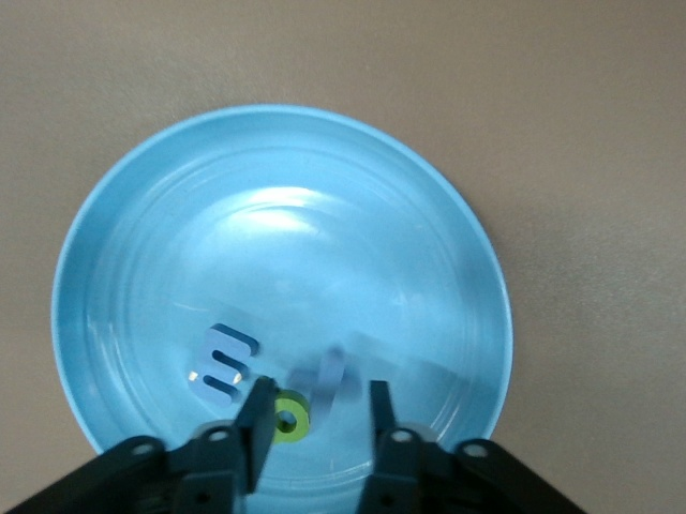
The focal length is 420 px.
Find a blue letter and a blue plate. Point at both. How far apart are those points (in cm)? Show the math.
Blue letter: pixel (223, 344), depth: about 19.6 cm
Blue plate: pixel (279, 182), depth: about 18.4 cm
Difference in the image plane: about 7.9 cm
Depth difference = 19.6 - 18.4 = 1.2 cm
Straight-line distance = sqrt(difference in the image plane^2 + depth difference^2) = sqrt(7.9^2 + 1.2^2) = 8.0 cm
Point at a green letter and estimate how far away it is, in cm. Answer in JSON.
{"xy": [292, 416], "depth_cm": 19.8}
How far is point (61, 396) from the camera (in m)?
0.218
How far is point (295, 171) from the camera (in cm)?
18.1
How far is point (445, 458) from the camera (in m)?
0.114
